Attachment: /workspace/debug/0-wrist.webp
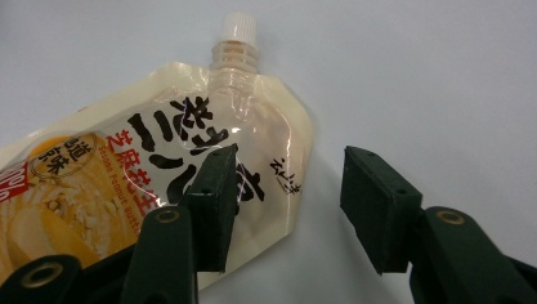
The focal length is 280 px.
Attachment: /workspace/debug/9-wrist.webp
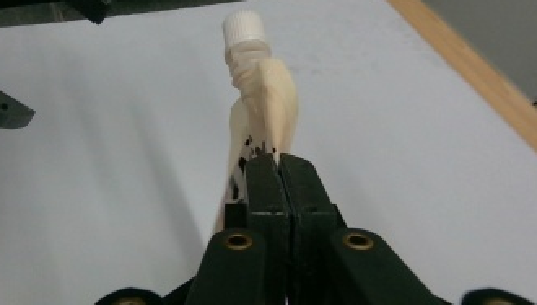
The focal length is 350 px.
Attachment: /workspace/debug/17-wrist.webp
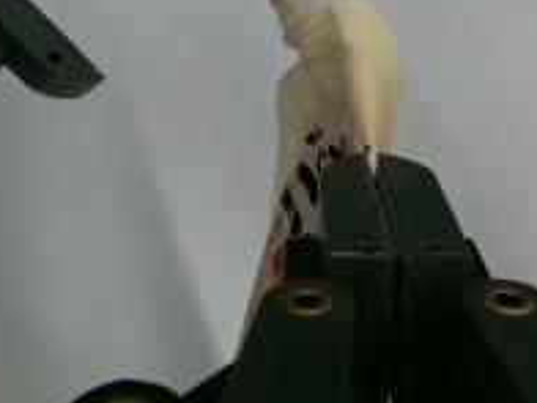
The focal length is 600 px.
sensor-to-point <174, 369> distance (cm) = 27.2
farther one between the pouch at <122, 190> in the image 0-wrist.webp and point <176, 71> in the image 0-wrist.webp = point <176, 71> in the image 0-wrist.webp
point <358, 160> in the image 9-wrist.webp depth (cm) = 31.0
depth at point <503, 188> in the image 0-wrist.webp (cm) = 11.7
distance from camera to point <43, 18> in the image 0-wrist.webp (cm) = 15.3
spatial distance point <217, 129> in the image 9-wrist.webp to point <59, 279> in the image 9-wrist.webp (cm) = 16.1
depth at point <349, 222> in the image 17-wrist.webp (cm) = 8.7
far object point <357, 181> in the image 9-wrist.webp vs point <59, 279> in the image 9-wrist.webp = point <357, 181> in the image 9-wrist.webp
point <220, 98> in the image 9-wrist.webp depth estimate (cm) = 32.3
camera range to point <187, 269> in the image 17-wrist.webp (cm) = 29.9
